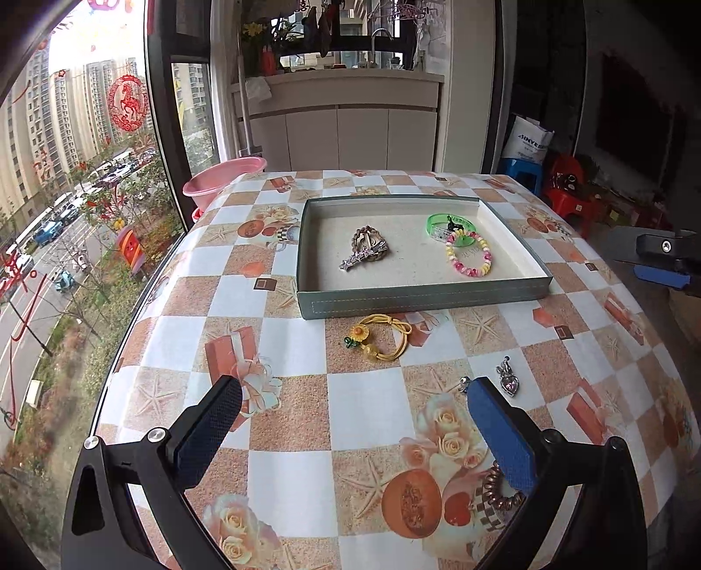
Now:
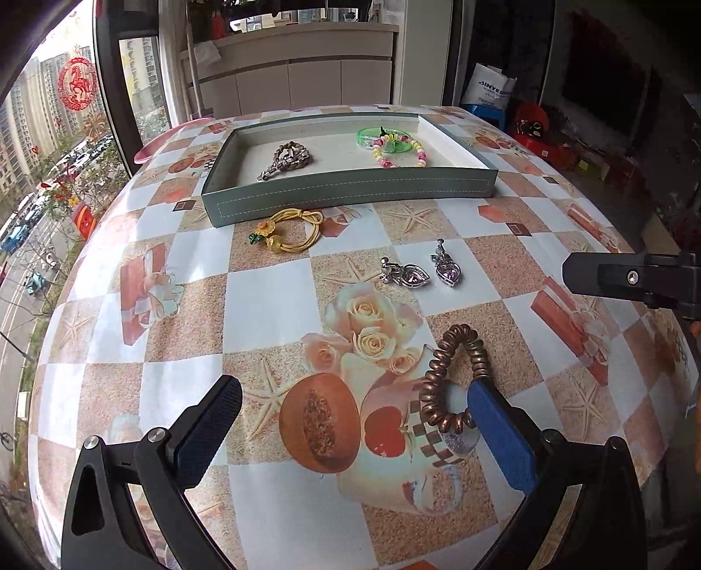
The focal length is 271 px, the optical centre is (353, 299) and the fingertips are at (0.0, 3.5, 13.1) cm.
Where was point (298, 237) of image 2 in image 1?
[389, 344]
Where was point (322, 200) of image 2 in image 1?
[407, 306]
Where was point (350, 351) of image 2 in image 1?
[436, 452]
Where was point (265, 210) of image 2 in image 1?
[356, 311]
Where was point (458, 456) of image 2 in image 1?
[503, 523]
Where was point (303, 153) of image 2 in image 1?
[382, 245]
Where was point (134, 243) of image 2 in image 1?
[215, 319]
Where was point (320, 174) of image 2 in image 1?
[409, 286]
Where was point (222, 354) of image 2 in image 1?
[331, 451]
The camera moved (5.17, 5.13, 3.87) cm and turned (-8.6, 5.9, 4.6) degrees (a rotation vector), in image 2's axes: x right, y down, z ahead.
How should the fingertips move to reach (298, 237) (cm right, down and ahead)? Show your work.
Match in image 1: (389, 344)
Lens distortion: small
Corrected for the turn = (389, 344) rotated by (8.6, -5.9, -4.6) degrees = (362, 301)
Disparity in x = 362 - 298 = 64 px
Pixels from centre = 362 - 353 = 9 px
Depth = (focal length * move right - pixels from centre * move ahead) / disparity = (271 * 5.17 - 9 * 3.87) / 64 = (1401.07 - 34.83) / 64 = 1366.24 / 64 = 21.3 cm
Right of the camera ~ -4.5 cm
Down from the camera ~ -5.1 cm
Offset = (right, down, depth) - fingertips = (-4.5, -5.1, 21.3) - (0.0, 3.5, 13.1) = (-4.5, -8.6, 8.2) cm
Is that point where the fingertips would close? no
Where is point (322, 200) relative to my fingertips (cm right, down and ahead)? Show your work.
Match in image 1: (407, 306)
Lens distortion: too large to triangulate
Depth ~ 22.5 cm
Right of the camera ~ -2.7 cm
Down from the camera ~ -8.7 cm
Offset = (right, down, depth) - fingertips = (-2.7, -8.7, 22.5) - (0.0, 3.5, 13.1) = (-2.7, -12.2, 9.4) cm
Is that point where the fingertips would close? no
